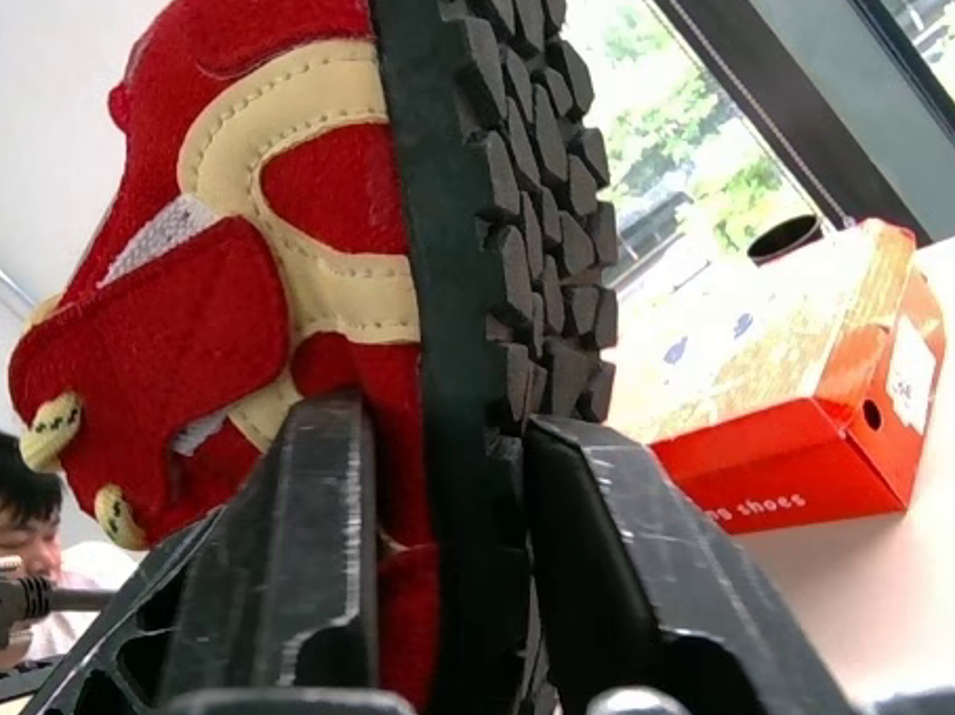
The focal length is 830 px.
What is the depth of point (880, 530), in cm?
40.1
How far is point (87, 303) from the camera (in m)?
0.13
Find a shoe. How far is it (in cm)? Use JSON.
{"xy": [358, 202], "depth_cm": 10.6}
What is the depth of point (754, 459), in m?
0.45
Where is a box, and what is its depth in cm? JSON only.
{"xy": [779, 381], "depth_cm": 43.3}
